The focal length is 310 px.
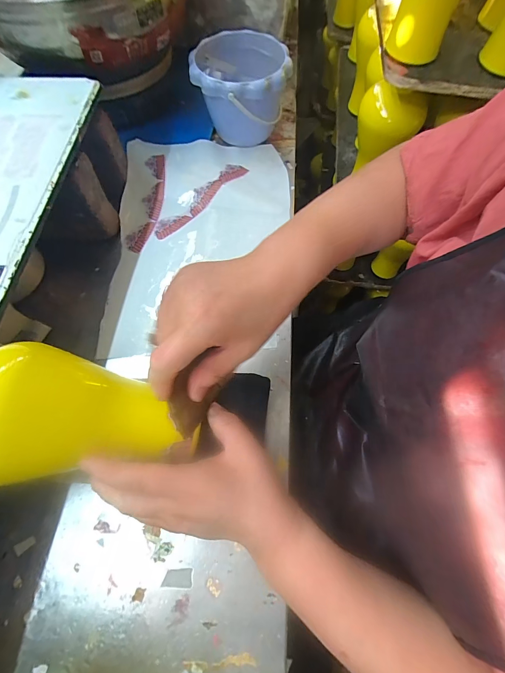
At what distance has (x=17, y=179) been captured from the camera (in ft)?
1.175

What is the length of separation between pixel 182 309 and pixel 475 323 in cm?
18.9

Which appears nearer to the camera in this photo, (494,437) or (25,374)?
(494,437)

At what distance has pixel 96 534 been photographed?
33.6cm

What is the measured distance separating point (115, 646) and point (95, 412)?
0.240 meters

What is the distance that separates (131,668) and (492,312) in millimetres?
426

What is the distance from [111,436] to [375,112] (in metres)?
0.577

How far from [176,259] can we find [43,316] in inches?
7.59

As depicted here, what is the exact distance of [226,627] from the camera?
298 millimetres

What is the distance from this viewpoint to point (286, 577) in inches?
9.24

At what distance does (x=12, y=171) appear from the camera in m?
0.363

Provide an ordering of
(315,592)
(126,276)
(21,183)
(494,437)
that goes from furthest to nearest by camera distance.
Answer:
(126,276) → (21,183) → (315,592) → (494,437)

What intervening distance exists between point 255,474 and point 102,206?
0.416 metres

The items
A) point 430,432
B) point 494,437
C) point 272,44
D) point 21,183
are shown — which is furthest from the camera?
point 272,44

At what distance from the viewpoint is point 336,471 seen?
360 mm

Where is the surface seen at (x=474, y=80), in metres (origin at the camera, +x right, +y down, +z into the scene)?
(0.283, -0.325, 0.376)

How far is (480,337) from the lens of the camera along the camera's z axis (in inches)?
7.10

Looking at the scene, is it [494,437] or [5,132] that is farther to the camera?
[5,132]

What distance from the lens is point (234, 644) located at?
11.57 inches

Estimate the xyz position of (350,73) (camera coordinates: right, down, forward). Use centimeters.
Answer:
(27.8, -73.9, 85.1)

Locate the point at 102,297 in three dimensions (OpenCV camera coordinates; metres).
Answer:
(-0.210, -0.055, 0.447)

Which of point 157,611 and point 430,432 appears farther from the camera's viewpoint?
point 157,611

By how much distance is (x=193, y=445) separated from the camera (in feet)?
0.847
